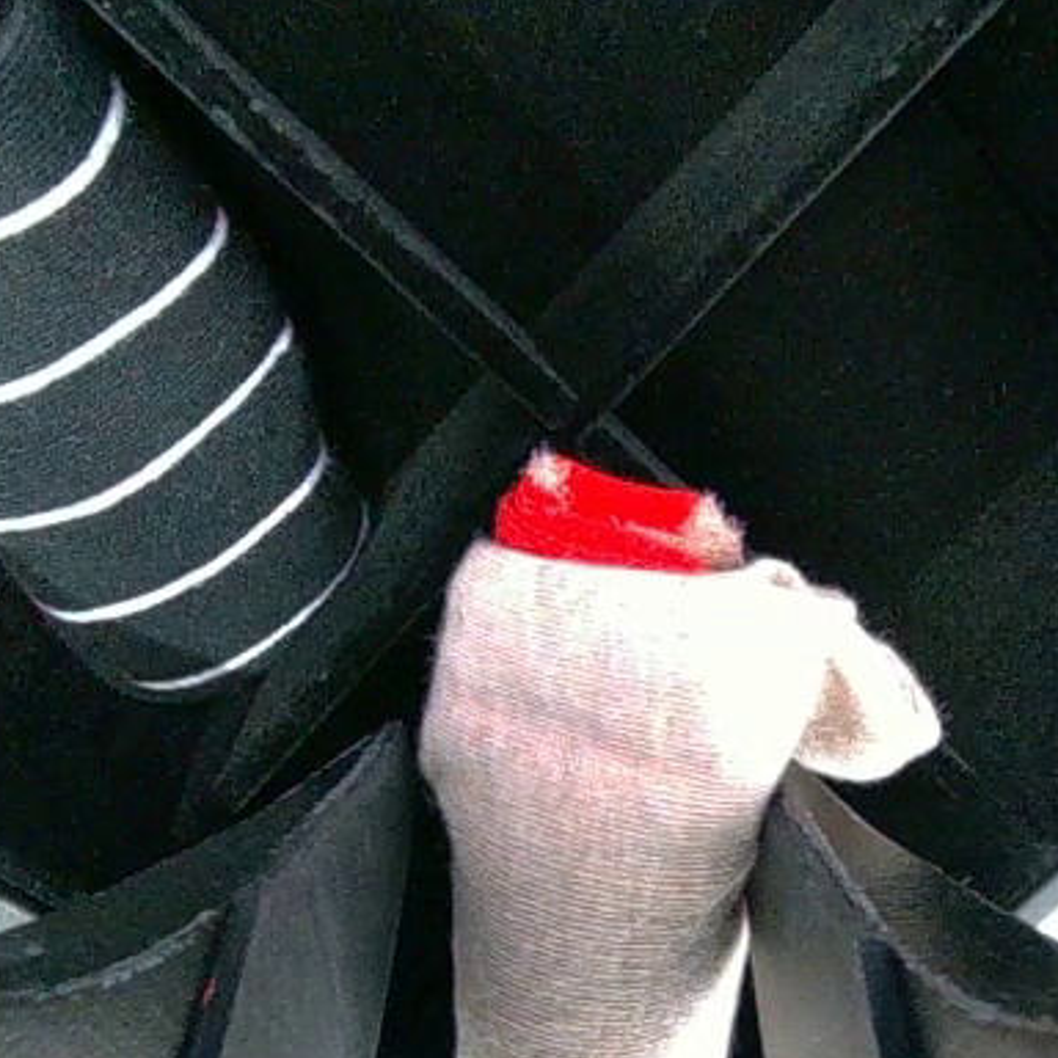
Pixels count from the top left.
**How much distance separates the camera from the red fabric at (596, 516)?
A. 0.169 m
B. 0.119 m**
B

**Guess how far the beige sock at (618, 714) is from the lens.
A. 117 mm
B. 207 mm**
A

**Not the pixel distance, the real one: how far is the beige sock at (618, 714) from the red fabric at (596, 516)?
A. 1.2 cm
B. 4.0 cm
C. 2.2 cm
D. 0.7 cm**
C

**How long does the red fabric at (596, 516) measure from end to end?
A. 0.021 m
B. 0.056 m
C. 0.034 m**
A

